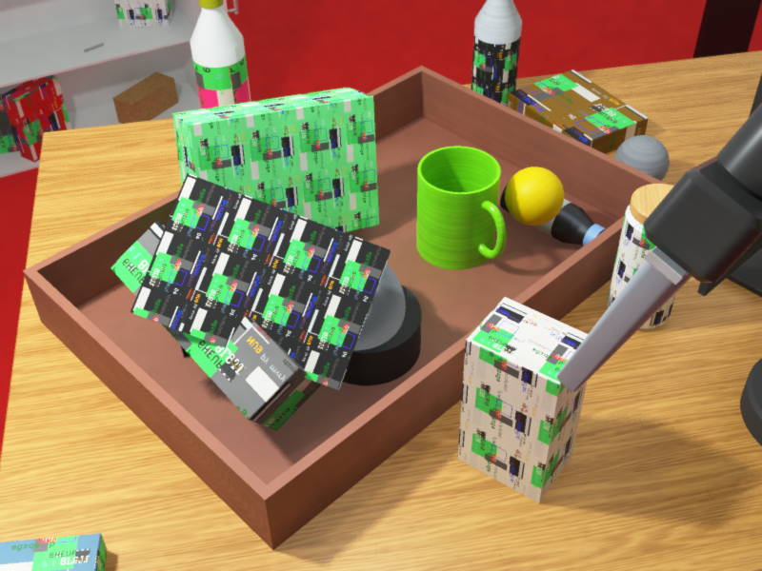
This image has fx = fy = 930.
Question: What's the distance to the mug seen at column 459, row 216 from the camera position? Roughly is fine.
Answer: It's about 102 centimetres away.

Question: How far off is the ball seen at column 645, row 155 from whoever took this picture? Roughly is fine.
Answer: I'd estimate 114 centimetres.

Question: Which is more close to camera, point column 478, row 205 or the book seen at column 261, row 277?
Answer: The book seen at column 261, row 277 is nearer the lens.

Question: Find the depth of point column 406, row 278. Roughly is fine.
Answer: Estimated at 106 centimetres.

